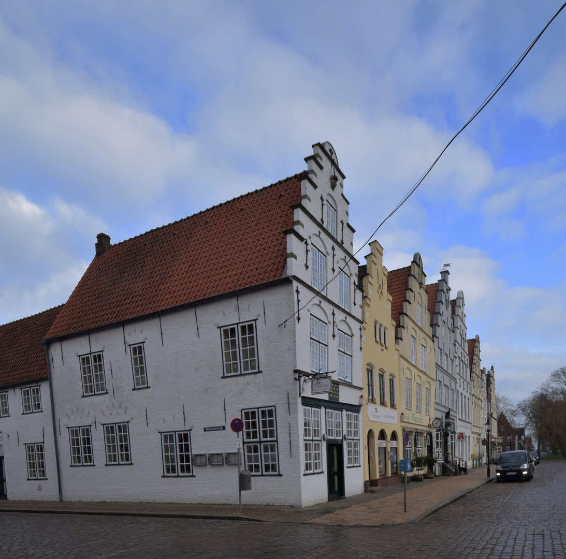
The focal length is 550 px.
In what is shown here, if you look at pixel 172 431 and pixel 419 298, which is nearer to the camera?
pixel 172 431

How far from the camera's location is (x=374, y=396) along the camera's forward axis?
83.0ft

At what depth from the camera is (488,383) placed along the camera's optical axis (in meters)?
78.8

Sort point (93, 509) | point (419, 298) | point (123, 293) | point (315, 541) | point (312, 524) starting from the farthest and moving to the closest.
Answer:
point (419, 298) > point (123, 293) > point (93, 509) > point (312, 524) > point (315, 541)

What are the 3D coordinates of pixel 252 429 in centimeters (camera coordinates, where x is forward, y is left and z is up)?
(1805, 100, -489)

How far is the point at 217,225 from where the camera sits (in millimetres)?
22531

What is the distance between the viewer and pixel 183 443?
19.6 meters

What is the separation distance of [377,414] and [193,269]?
11.1m

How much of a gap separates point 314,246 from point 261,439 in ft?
22.7

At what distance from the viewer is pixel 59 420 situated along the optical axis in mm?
24078

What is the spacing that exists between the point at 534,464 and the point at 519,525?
51235mm

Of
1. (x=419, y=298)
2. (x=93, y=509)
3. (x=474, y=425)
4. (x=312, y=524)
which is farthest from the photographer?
(x=474, y=425)

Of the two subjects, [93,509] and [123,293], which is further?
[123,293]

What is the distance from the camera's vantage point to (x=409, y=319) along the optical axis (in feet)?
108

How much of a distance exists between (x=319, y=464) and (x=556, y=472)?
1128 inches

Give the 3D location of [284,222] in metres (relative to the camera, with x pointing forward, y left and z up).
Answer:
(19.81, -0.04, 2.05)

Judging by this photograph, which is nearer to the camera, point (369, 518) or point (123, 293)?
point (369, 518)

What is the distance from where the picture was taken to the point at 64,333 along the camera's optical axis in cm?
2408

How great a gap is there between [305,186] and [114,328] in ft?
31.6

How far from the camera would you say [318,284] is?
1992 centimetres

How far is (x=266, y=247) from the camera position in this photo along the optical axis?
19.4 metres

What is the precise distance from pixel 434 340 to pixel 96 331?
24.7 metres

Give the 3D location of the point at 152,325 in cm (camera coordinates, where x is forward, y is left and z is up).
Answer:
(2098, 495, -174)
